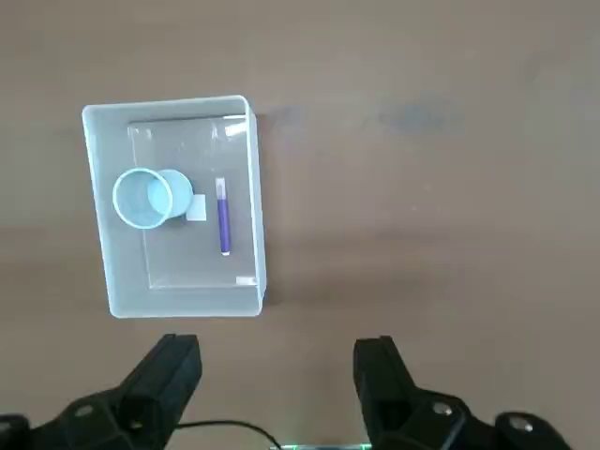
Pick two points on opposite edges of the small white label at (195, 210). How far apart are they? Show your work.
Physical size ≈ 4.4 cm
Endpoints: (195, 195), (195, 220)
Apparent size = 220 - 195 = 25 px
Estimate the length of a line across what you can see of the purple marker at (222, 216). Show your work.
Physical size ≈ 13.2 cm
Endpoints: (220, 178), (226, 255)
Apparent size = √((226 - 220)² + (255 - 178)²) = 77 px
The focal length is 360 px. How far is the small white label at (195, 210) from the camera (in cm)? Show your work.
Distance = focal length × physical size / apparent size = 360 × 4.4 / 25 = 63.4 cm
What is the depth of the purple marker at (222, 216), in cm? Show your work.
Distance = focal length × physical size / apparent size = 360 × 13.2 / 77 = 61.7 cm
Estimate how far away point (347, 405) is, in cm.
67.6
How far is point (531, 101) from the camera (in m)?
0.562
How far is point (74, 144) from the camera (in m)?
0.623
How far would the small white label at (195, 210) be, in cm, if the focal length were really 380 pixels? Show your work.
Distance = focal length × physical size / apparent size = 380 × 4.4 / 25 = 66.9 cm
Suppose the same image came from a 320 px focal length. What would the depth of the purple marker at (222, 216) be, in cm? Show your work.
Distance = focal length × physical size / apparent size = 320 × 13.2 / 77 = 54.9 cm
